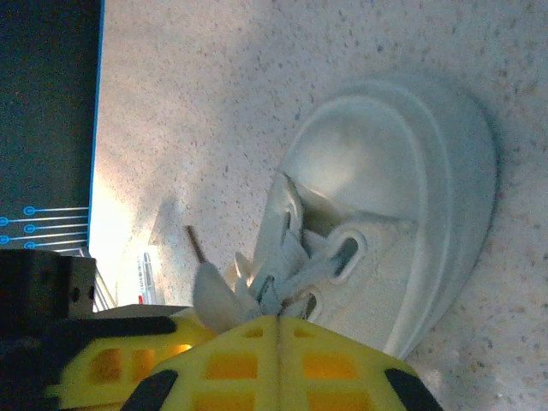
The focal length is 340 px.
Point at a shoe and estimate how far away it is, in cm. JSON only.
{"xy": [373, 229], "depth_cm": 11.7}
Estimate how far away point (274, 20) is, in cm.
22.4
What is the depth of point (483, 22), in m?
0.133
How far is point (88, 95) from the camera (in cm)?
60.0
